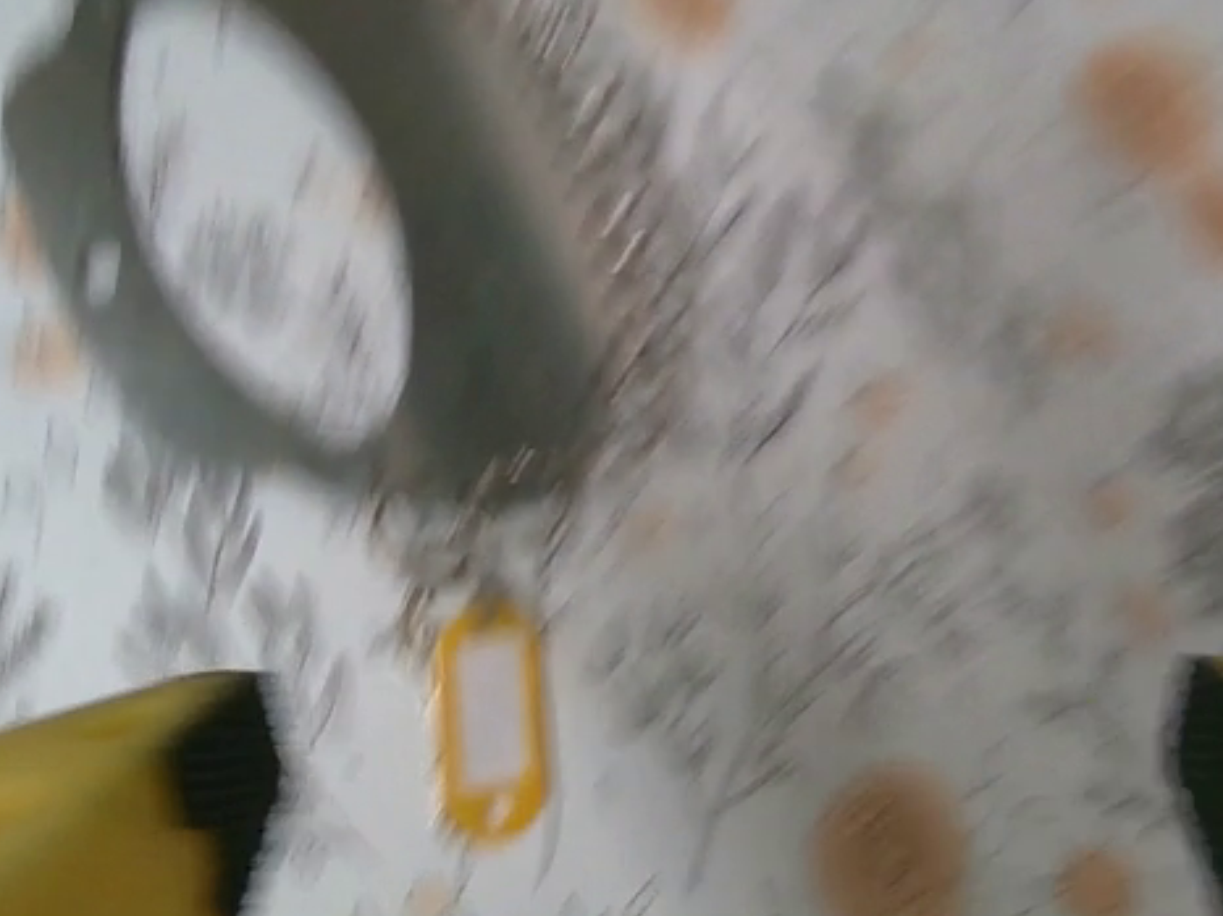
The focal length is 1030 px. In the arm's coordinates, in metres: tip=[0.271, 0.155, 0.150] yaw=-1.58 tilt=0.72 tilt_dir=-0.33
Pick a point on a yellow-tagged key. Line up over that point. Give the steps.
Yellow-tagged key: at (489, 673)
Going straight down, the gripper lands at: (550, 634)
Error right in the picture: about -0.013 m
Error up in the picture: about -0.008 m
Picture right, in the arm's axes = (cos(yaw), sin(yaw)) = (cos(-1.58), sin(-1.58)) = (-0.009, -1.000)
Picture up, in the arm's axes = (-sin(yaw), cos(yaw)) = (1.000, -0.009)
Move = error right * picture right + error up * picture up = -0.013 * (-0.009, -1.000) + (-0.008) * (1.000, -0.009) = (-0.008, 0.013) m
Target = tip + move = (0.271, 0.155) + (-0.008, 0.013) = (0.263, 0.168) m
Distance to move = sqrt((-0.008)^2 + 0.013^2) = 0.015 m
Lined up already (within 0.02 m)? 0.015 < 0.02, so yes
